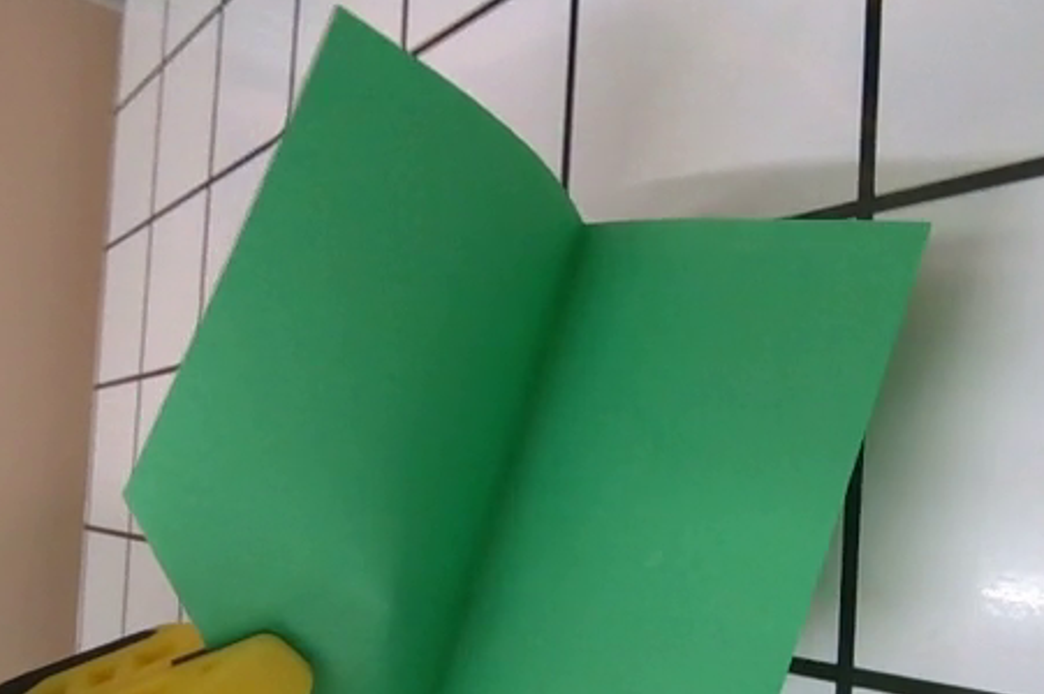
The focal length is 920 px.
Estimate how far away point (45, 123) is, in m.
0.670
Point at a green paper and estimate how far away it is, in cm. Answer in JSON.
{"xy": [487, 447], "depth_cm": 21.3}
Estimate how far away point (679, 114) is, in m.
0.239
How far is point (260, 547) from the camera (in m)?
0.184
